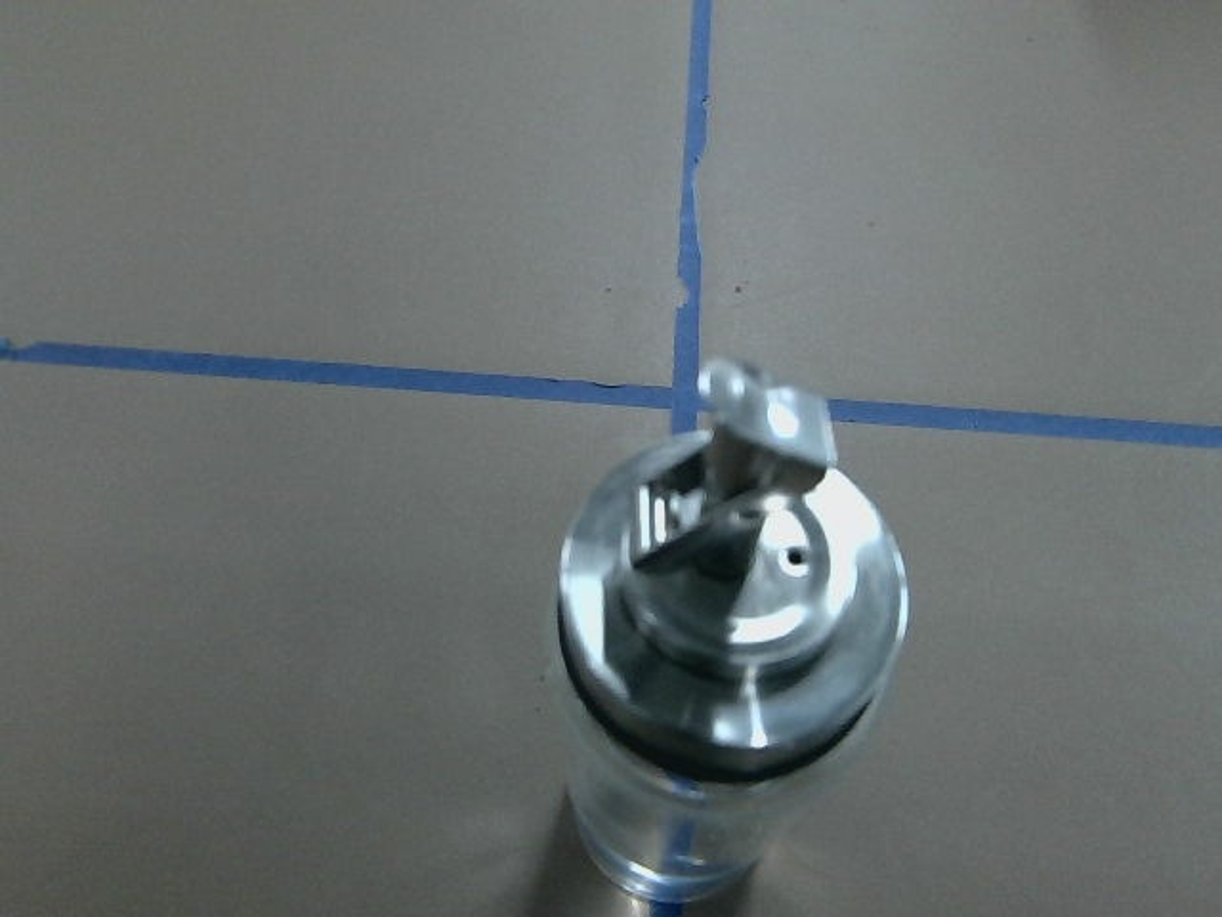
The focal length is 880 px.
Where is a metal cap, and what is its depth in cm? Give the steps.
Pixel: (736, 593)
Edges: (613, 473), (870, 704)
Size in the image = √((870 − 613)² + (704 − 473)²) = 346 px
Actual size ≈ 5.2 cm
Depth = focal length × actual size ÷ size in the image = 880 × 5.2 ÷ 346 = 13.2 cm
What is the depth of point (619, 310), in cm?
36.5
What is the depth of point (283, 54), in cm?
43.8
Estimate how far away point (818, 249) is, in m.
0.39
